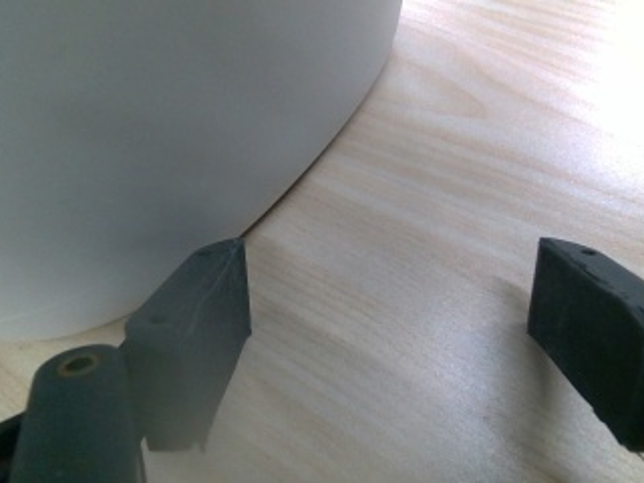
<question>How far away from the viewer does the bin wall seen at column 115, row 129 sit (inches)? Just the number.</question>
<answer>3.5</answer>
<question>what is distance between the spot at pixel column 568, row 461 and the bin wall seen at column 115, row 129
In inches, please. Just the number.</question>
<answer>4.6</answer>
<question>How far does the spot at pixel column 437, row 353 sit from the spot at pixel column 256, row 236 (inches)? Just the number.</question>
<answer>2.3</answer>
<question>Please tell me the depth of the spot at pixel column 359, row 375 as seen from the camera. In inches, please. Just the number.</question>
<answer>4.1</answer>
